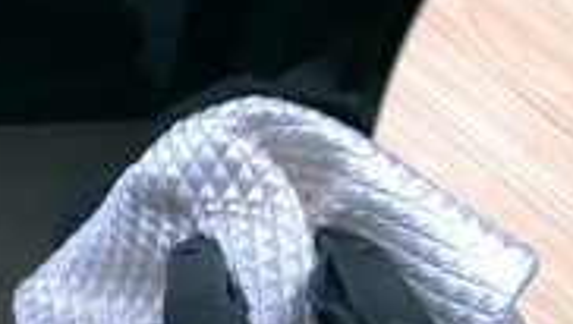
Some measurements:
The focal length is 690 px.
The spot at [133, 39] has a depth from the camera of 11 cm.
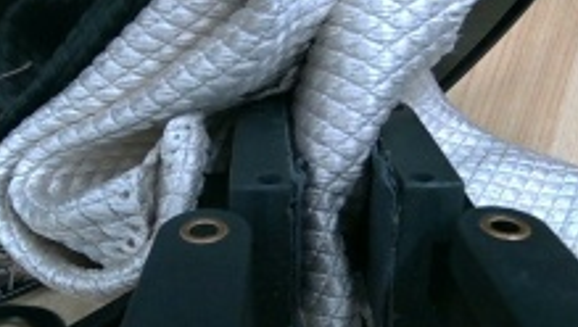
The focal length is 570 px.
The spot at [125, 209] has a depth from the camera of 9 cm.
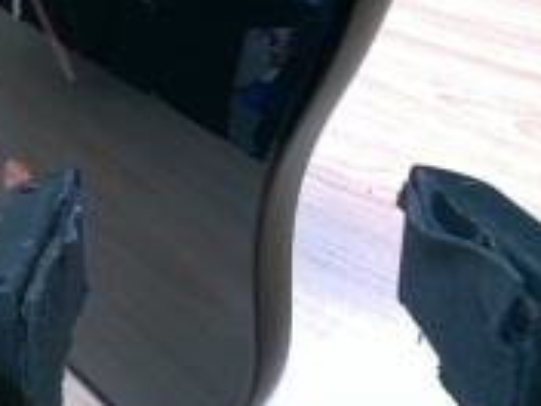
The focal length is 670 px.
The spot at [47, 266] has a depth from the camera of 8 cm.
